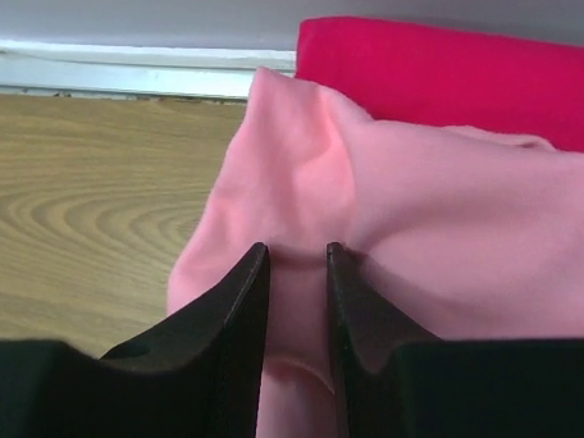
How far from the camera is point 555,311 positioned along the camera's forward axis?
0.420ft

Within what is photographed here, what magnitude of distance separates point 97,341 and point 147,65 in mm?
136

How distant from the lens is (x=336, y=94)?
0.155 meters

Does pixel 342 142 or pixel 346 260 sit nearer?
pixel 346 260

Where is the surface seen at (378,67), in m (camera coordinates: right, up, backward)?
(0.028, 0.049, -0.158)

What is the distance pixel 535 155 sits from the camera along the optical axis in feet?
0.429

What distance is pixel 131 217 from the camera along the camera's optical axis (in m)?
0.246

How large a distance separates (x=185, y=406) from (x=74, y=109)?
0.793 ft

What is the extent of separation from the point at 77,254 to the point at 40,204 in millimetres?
37

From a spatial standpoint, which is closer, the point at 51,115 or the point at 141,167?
the point at 141,167

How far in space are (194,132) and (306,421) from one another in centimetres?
15.0

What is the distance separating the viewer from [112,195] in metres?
0.251

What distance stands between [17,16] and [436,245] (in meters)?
0.245

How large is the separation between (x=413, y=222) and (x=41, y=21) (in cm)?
22.6

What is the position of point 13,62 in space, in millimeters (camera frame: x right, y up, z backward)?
(-158, 89, -286)

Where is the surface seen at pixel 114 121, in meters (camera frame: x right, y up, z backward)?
(-0.090, 0.050, -0.257)

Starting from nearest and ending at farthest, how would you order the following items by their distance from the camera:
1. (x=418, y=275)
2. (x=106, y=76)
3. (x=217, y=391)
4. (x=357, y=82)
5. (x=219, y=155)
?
(x=217, y=391) → (x=418, y=275) → (x=357, y=82) → (x=219, y=155) → (x=106, y=76)

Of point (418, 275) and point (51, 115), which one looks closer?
point (418, 275)

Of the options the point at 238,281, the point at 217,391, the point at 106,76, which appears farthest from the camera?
the point at 106,76

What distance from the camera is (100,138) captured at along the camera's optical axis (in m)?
0.259

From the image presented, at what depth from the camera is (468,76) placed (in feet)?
0.489

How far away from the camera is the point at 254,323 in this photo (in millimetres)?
120

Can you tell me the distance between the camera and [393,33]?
15.6 centimetres
